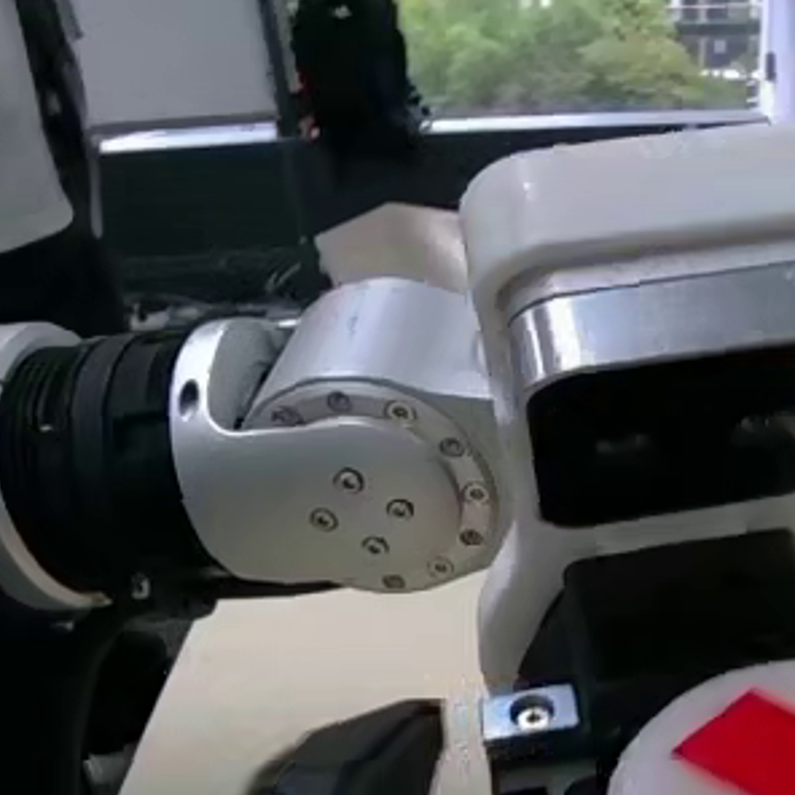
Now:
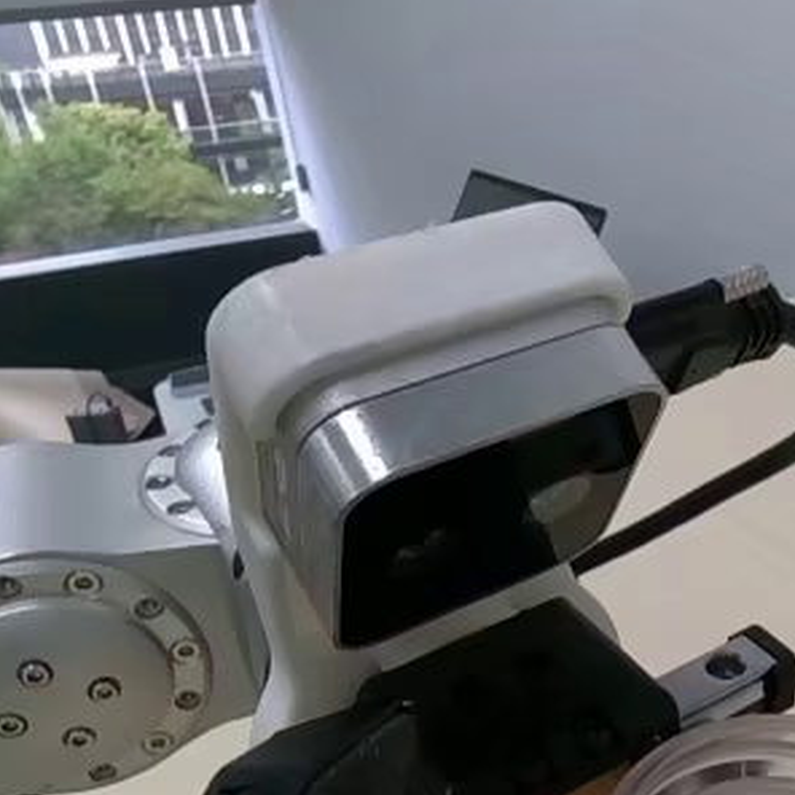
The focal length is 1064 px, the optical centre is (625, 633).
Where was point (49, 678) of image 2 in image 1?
[359, 487]
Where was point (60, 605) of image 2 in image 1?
[378, 427]
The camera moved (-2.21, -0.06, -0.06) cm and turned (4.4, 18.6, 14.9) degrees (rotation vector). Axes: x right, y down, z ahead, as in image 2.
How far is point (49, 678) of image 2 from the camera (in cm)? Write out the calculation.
Match in image 1: (359, 487)
Lens distortion: small
Without the rotation = (359, 487) rotated by (-4.4, -18.6, -14.9) degrees = (-74, 687)
Parallax in x = -74 - 49 = -123 px
Pixels from centre = -74 - 625 = -699 px
Depth = (focal length × move right - pixels from centre × move ahead) / parallax = (1064 × (-2.21) - (-699) × (-0.06)) / (-123) = (-2351.44 - 41.94) / (-123) = -2393.38 / (-123) = 19.5 cm
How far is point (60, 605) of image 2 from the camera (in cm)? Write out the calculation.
Match in image 1: (378, 427)
Lens distortion: small
Without the rotation = (378, 427) rotated by (-4.4, -18.6, -14.9) degrees = (-66, 615)
Parallax in x = -66 - 60 = -126 px
Pixels from centre = -66 - 625 = -691 px
Depth = (focal length × move right - pixels from centre × move ahead) / parallax = (1064 × (-2.21) - (-691) × (-0.06)) / (-126) = (-2351.44 - 41.46) / (-126) = -2392.9 / (-126) = 19.0 cm
